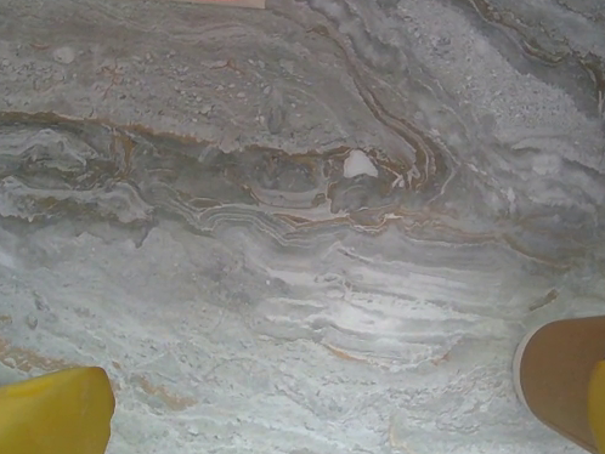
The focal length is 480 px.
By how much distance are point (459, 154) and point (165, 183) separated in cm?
18.3

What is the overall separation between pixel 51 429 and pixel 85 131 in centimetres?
22.3

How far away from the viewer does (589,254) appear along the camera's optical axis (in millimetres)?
308

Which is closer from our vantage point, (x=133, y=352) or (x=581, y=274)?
(x=133, y=352)

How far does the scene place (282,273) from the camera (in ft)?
0.906

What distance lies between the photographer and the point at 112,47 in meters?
0.280

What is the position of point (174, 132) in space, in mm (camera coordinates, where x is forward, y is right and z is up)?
(278, -73, 54)

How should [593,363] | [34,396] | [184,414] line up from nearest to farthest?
[34,396] < [593,363] < [184,414]

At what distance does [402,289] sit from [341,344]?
4.9 centimetres

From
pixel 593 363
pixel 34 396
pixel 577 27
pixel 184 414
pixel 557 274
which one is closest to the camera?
pixel 34 396

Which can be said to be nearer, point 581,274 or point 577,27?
point 581,274

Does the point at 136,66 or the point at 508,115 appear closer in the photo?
the point at 136,66

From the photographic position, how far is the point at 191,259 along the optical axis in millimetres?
270

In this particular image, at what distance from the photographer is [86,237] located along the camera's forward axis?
0.865 feet

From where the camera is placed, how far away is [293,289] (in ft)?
0.905

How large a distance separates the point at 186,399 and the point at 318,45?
0.731 feet

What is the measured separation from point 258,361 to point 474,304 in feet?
0.445

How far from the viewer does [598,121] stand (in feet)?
1.062

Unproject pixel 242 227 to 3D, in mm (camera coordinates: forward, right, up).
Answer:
(276, -34, 0)

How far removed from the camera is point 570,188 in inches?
12.31

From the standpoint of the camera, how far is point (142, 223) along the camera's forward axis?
0.882 feet

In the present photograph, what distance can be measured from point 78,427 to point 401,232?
0.748 ft

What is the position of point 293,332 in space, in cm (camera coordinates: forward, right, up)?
(27.2, -0.5, -5.9)
